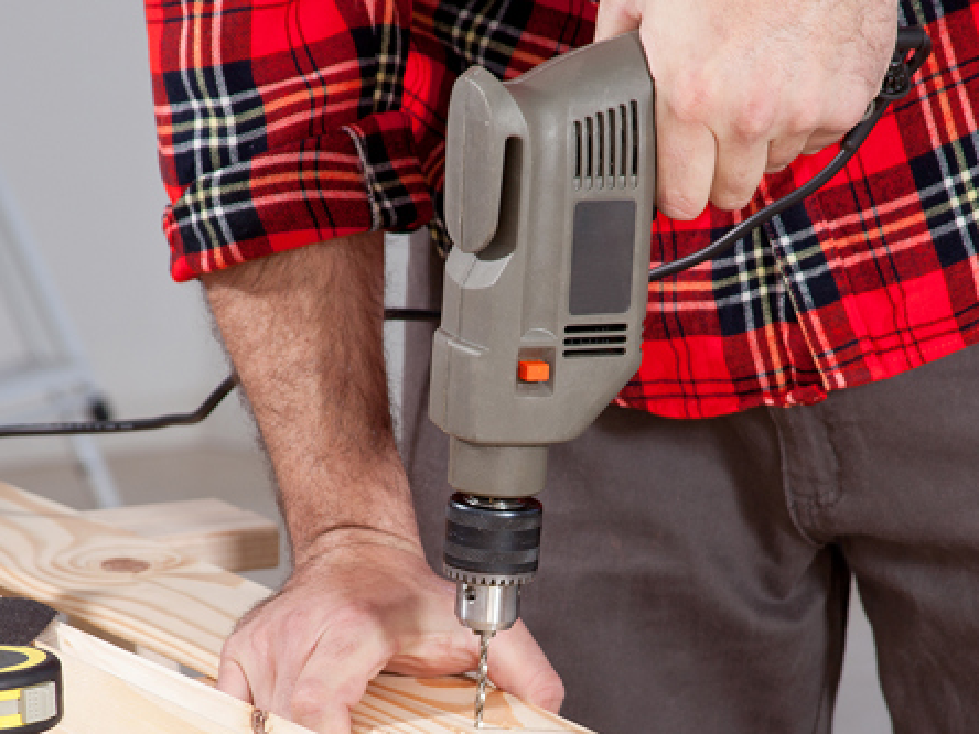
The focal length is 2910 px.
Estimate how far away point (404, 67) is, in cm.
165.3
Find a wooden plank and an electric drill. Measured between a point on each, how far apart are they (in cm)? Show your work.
Wooden plank: at (391, 708), depth: about 146.9 cm
Electric drill: at (550, 287), depth: about 133.9 cm
Difference in the image plane: about 21.4 cm
Depth difference = 146.9 - 133.9 = 13.0 cm
Total distance = sqrt(difference in the image plane^2 + depth difference^2) = sqrt(21.4^2 + 13.0^2) = 25.0 cm
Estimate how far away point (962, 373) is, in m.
1.567
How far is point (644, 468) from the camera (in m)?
1.661
